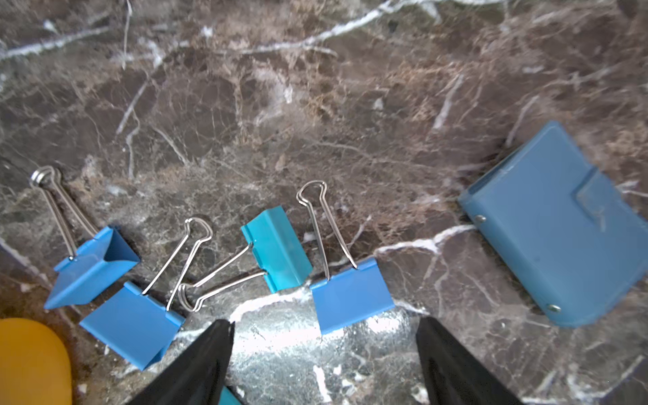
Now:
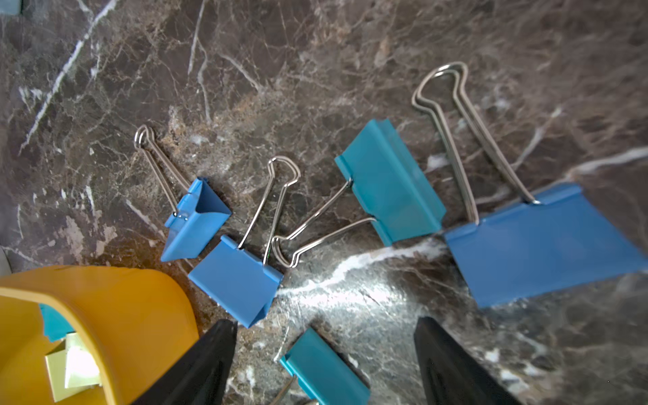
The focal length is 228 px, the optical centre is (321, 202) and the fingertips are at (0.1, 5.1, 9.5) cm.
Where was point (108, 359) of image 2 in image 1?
out of view
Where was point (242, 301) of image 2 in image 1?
[139, 346]
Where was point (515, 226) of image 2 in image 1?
[347, 282]
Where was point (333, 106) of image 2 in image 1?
[244, 188]
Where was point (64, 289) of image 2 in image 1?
out of view
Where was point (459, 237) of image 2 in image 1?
[317, 287]
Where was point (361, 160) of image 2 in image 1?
[258, 231]
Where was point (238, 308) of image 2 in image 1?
[134, 352]
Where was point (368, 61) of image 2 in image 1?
[271, 165]
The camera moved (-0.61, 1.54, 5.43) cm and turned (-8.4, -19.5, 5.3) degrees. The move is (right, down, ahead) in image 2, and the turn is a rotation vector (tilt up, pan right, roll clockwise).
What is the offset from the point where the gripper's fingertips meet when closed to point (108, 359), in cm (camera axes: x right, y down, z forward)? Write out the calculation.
Same point in image 1: out of view, so can't triangulate
Estimated depth ≈ 12.1 cm
Right of the camera ≈ -11.4 cm
Down from the camera ≈ 7.8 cm
Offset = (right, down, depth) − fingertips = (-11.4, 7.8, 12.1) − (0.1, 5.1, 9.5) = (-11.5, 2.7, 2.6) cm
Between the fingers? no
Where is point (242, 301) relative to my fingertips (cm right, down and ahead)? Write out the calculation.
Same point in image 1: (139, 346)
Lens distortion: small, but non-square pixels can throw off triangulation
Estimated depth ≈ 13.6 cm
Right of the camera ≈ -4.7 cm
Down from the camera ≈ 5.5 cm
Offset = (right, down, depth) − fingertips = (-4.7, 5.5, 13.6) − (0.1, 5.1, 9.5) = (-4.8, 0.4, 4.1) cm
Between the fingers? no
